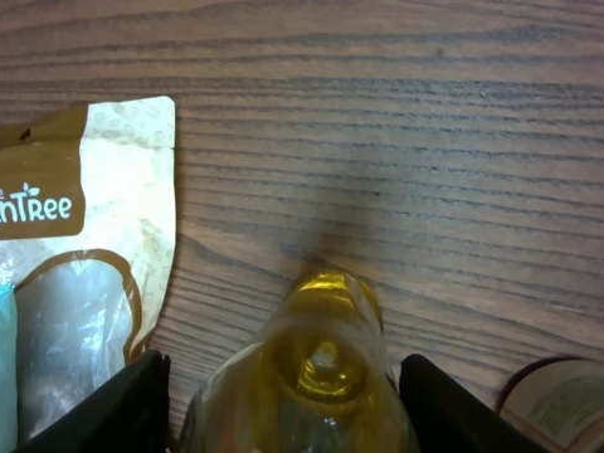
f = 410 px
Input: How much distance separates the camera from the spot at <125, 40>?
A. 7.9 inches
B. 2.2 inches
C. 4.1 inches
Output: A
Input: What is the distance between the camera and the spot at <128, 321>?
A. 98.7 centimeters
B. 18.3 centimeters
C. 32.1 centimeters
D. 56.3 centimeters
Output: B
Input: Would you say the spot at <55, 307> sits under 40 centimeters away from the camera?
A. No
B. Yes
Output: B
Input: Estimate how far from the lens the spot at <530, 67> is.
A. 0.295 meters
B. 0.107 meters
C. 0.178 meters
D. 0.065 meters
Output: C
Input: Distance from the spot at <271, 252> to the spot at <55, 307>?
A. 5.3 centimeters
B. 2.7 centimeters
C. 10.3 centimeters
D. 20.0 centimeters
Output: C
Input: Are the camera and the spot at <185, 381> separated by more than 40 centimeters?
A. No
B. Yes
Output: A
